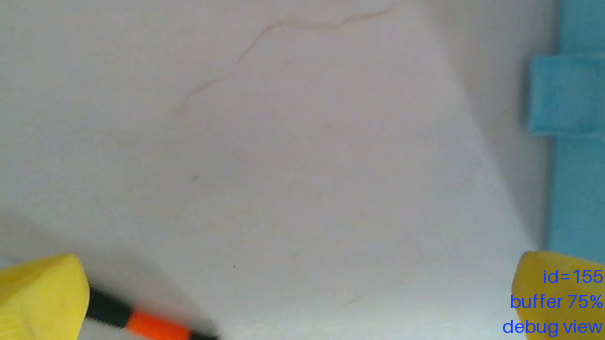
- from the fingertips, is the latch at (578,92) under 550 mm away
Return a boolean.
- True
